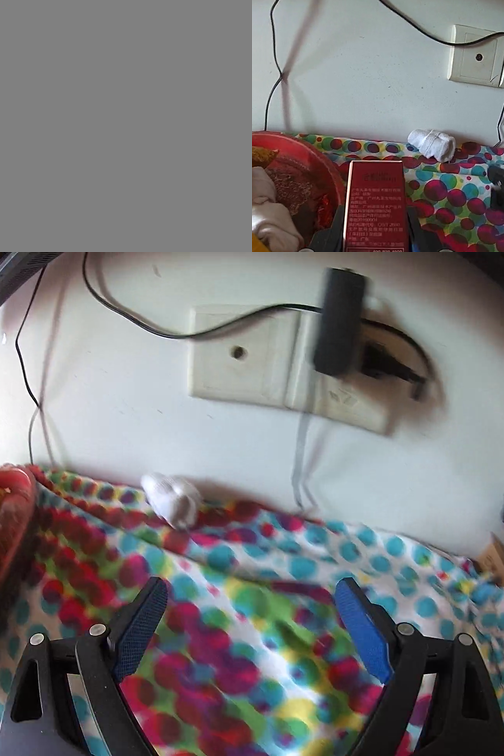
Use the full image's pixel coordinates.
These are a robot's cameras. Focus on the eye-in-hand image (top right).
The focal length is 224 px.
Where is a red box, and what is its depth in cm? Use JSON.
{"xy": [374, 221], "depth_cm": 9.4}
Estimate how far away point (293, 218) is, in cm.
25.1
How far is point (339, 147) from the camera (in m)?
0.356
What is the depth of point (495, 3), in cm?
23.0
